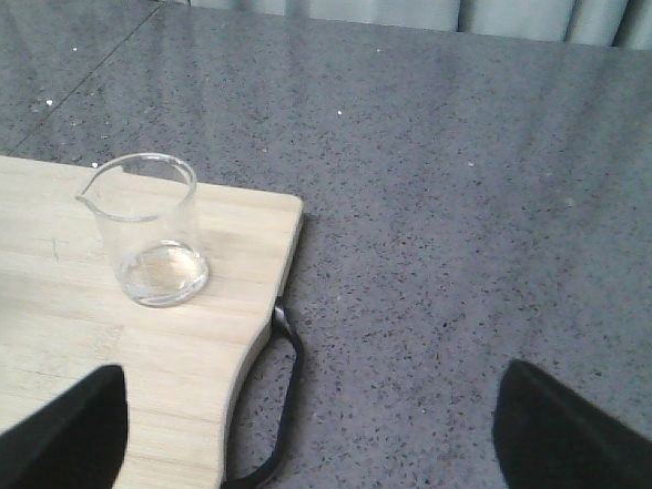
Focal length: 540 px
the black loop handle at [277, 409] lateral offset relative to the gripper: left: 0.019 m
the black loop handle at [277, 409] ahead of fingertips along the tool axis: 0.110 m
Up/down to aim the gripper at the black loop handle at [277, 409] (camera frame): down
